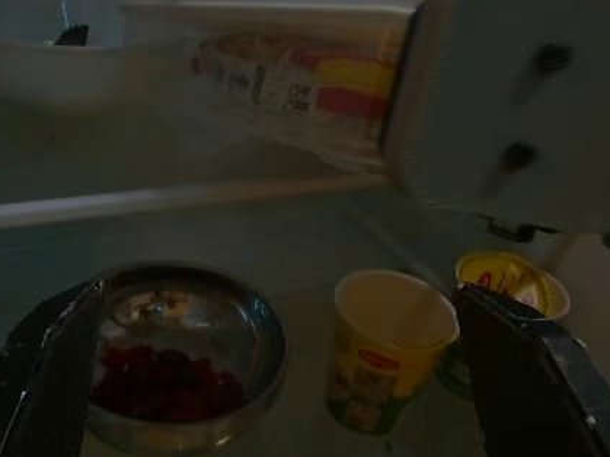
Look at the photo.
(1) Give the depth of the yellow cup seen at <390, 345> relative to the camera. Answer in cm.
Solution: 38.0 centimetres
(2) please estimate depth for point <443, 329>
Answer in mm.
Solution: 413 millimetres
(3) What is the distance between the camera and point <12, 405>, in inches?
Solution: 2.6 inches
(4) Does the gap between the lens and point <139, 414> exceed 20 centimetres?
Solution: yes
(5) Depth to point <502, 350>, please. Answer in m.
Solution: 0.091 metres
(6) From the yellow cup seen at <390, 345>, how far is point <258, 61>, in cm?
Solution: 22.5 centimetres
